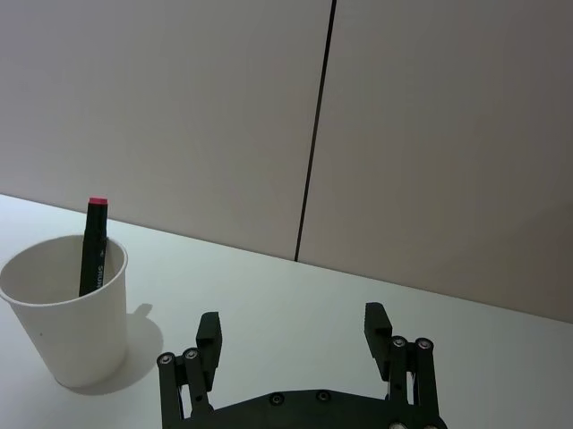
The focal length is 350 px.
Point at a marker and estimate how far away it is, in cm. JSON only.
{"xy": [96, 234], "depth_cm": 30.3}
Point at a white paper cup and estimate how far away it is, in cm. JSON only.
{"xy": [78, 334], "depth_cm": 26.7}
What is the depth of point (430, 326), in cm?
42.8
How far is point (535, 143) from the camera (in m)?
0.35
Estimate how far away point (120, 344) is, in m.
0.32
